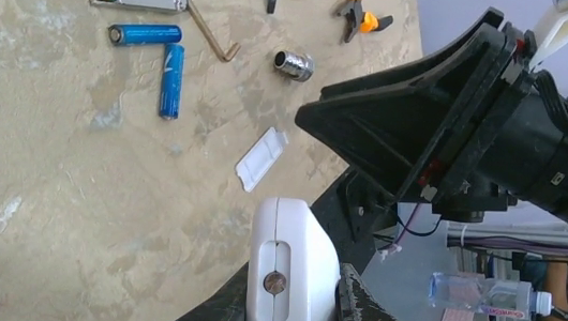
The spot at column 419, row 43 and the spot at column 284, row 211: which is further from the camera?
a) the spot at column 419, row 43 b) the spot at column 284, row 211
a)

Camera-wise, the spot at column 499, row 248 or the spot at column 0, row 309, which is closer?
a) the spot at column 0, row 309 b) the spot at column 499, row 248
a)

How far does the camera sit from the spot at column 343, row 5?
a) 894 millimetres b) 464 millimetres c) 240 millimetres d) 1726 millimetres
b)

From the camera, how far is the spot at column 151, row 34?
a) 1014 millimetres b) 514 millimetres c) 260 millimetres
c)

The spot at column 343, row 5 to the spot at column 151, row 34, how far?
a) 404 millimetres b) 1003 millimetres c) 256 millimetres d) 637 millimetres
c)

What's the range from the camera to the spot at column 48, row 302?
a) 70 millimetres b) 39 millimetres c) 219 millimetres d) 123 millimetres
c)

